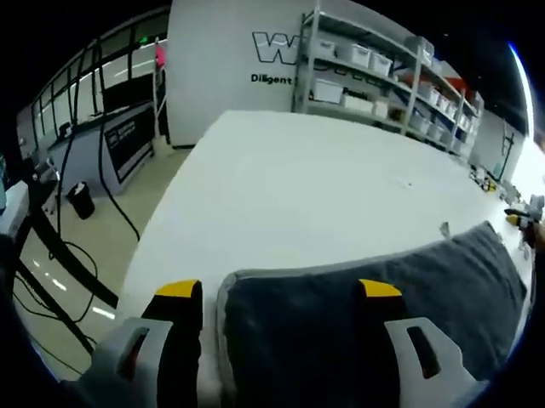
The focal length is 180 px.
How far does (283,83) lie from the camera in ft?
6.548

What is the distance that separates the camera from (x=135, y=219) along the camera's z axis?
110.1cm

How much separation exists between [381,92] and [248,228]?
3134mm

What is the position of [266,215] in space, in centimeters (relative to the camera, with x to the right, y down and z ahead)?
(-1.0, 1.5, 21.5)

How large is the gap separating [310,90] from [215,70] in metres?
1.220

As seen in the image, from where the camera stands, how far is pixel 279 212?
22.1 cm

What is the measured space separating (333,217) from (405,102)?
342.6 cm

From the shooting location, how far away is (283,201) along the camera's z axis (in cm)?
23.9

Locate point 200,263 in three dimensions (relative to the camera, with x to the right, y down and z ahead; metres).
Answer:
(-0.071, 0.057, 0.154)

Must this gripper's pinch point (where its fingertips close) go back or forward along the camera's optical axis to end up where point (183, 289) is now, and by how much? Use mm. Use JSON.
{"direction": "back", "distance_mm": 36}

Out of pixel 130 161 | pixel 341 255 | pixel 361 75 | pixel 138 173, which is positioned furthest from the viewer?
pixel 361 75

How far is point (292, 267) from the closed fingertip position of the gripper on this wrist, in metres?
0.043

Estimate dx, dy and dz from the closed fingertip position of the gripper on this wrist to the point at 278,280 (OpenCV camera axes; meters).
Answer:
(0.004, 0.015, 0.017)

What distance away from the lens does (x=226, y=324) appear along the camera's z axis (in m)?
0.106

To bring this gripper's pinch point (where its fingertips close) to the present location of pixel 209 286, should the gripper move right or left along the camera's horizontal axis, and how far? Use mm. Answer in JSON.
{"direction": "left", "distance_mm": 54}

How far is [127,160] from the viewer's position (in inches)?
52.44

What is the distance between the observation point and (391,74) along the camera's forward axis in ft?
5.732

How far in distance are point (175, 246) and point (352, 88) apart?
2.866 m

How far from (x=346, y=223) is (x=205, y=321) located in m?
0.189

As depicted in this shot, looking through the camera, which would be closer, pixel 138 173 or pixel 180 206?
pixel 180 206

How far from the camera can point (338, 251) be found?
0.180 metres

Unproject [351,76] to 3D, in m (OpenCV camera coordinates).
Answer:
(1.089, -1.834, 1.961)

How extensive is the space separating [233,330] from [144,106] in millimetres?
2299

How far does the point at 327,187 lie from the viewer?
278mm

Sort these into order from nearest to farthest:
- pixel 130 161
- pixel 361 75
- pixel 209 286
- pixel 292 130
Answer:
pixel 209 286, pixel 292 130, pixel 130 161, pixel 361 75

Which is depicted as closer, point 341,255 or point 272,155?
point 341,255
